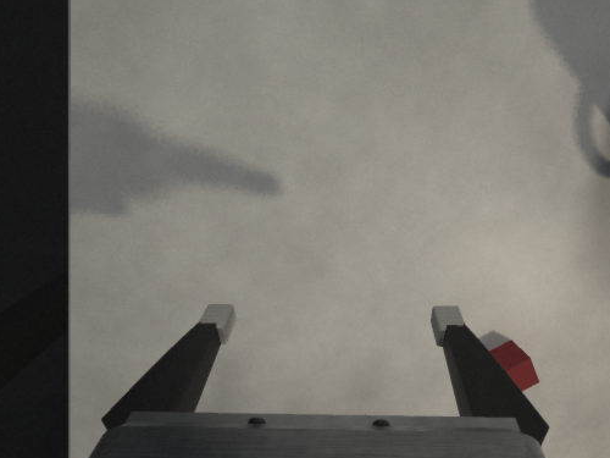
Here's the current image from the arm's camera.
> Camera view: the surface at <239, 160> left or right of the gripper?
Left
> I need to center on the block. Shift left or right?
Right
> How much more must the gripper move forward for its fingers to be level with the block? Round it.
~6 cm
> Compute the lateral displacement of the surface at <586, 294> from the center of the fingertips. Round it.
Right: 19 cm
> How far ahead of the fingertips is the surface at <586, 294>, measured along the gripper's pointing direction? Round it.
~10 cm
